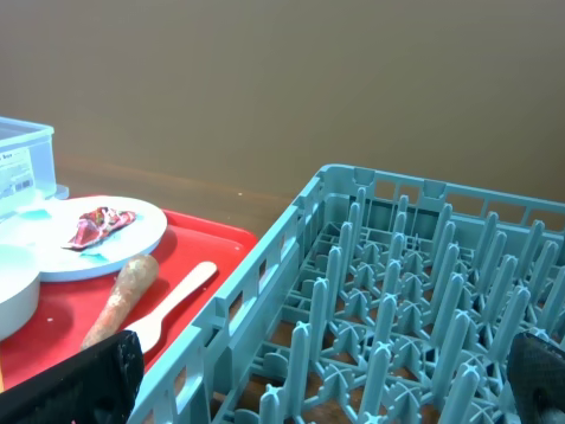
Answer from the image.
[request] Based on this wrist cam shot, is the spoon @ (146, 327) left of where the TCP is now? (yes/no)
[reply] yes
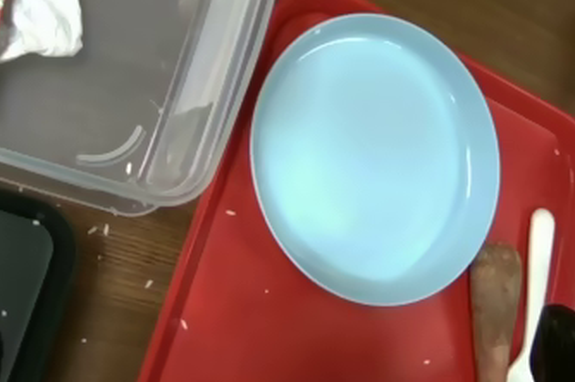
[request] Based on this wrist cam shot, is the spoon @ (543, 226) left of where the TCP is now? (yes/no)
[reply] no
